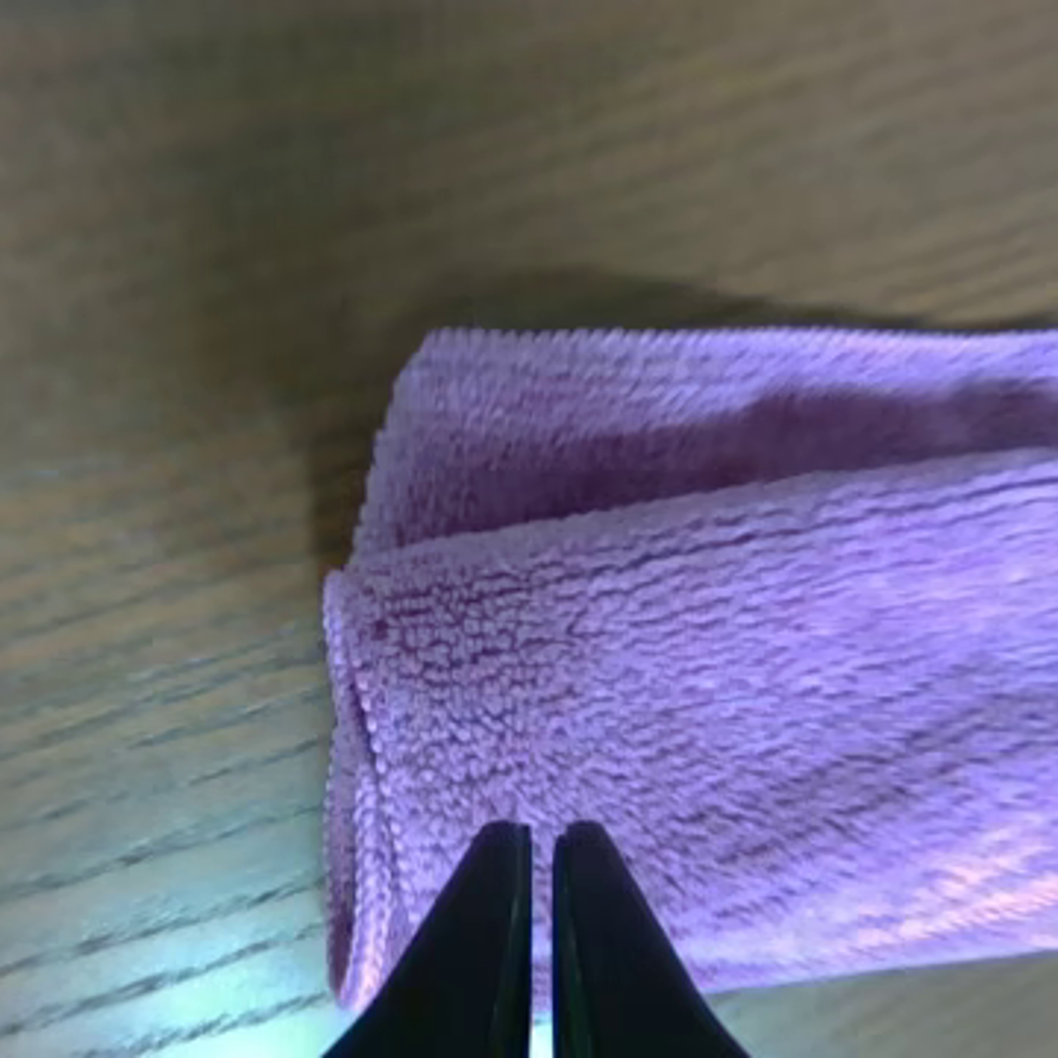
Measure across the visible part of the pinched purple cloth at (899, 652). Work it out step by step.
True span ≈ 12.3 cm
Edges: (889, 333), (910, 962)
Span in the image = sqrt((910 - 889)^2 + (962 - 333)^2) = 629 px
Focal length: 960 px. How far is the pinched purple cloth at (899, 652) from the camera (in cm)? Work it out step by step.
Depth = focal length * true span / span in the image = 960 * 12.3 / 629 = 18.8 cm
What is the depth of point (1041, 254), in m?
0.19
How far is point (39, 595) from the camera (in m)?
0.16
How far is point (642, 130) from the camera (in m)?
0.17
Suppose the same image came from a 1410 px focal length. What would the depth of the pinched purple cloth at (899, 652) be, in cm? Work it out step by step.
Depth = focal length * true span / span in the image = 1410 * 12.3 / 629 = 27.6 cm
